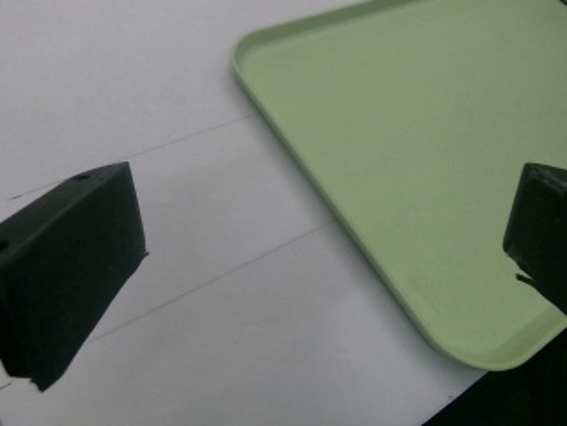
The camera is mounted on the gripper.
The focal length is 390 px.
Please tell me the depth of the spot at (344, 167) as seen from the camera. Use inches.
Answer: 9.3 in
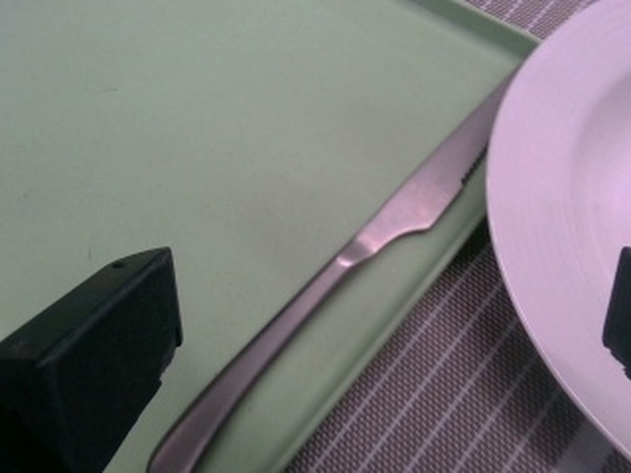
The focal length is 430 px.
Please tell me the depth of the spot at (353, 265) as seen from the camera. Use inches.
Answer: 6.9 in
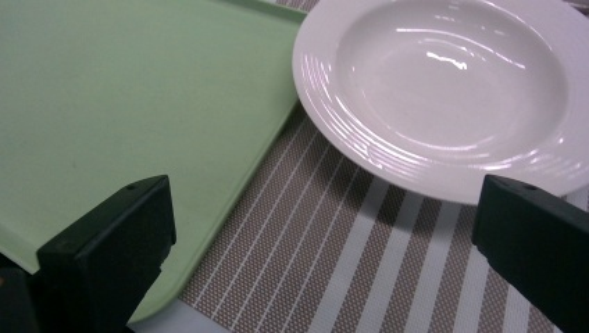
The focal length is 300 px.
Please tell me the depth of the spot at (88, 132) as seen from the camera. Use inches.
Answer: 9.1 in
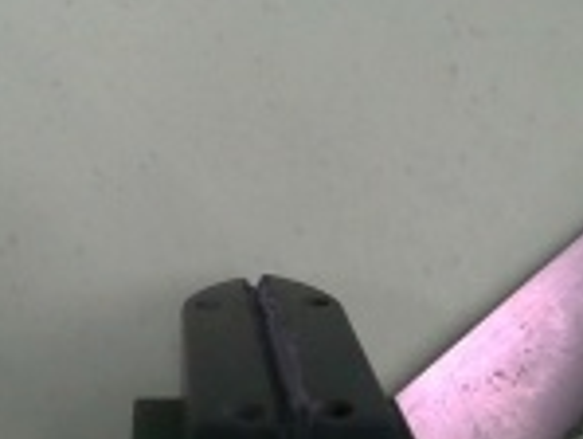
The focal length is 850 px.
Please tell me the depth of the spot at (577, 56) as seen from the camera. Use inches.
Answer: 4.8 in
